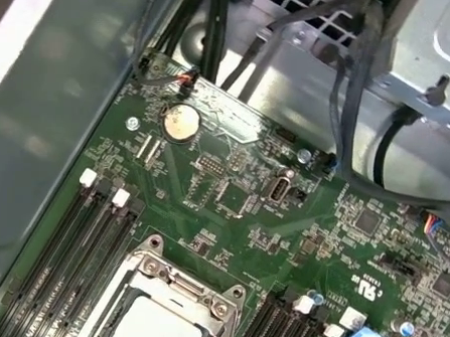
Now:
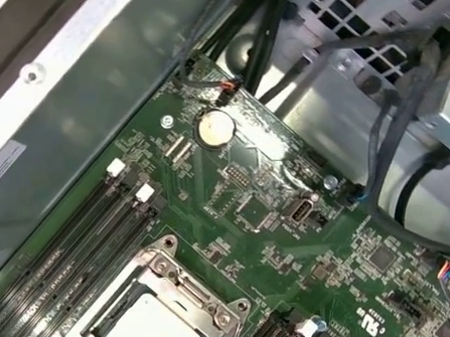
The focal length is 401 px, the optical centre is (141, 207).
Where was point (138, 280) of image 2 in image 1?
[130, 284]
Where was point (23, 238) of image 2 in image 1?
[10, 263]
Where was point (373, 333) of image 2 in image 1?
[372, 297]
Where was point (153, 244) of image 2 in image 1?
[139, 247]
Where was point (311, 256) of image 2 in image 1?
[297, 231]
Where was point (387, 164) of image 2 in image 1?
[351, 130]
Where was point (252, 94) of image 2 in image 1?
[212, 82]
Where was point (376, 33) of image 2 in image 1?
[322, 2]
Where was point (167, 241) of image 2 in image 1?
[153, 242]
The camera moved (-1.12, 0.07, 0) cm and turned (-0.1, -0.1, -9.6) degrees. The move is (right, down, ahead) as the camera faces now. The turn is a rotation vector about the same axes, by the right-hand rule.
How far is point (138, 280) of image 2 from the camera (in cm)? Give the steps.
Match in image 1: (130, 284)
Lens distortion: small
With the camera's turn undone = (130, 284) rotated by (0.1, 0.1, 9.6) degrees = (118, 280)
Shift in x = 118 - 138 = -20 px
Pixels from centre = 118 - 141 = -23 px
Depth = (focal length × move right - pixels from centre × move ahead) / shift = (401 × (-1.12) - (-23) × 0) / (-20) = (-449.12 - 0) / (-20) = -449.12 / (-20) = 22.5 cm
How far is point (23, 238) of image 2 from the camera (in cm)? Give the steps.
Match in image 1: (10, 263)
Lens distortion: small
With the camera's turn undone = (10, 263) rotated by (0.1, 0.1, 9.6) degrees = (3, 240)
Shift in x = 3 - 23 = -20 px
Pixels from centre = 3 - 141 = -138 px
Depth = (focal length × move right - pixels from centre × move ahead) / shift = (401 × (-1.12) - (-138) × 0) / (-20) = (-449.12 - 0) / (-20) = -449.12 / (-20) = 22.5 cm
